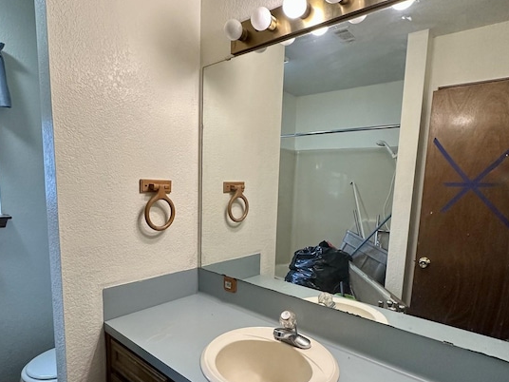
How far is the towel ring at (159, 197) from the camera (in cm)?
144.5
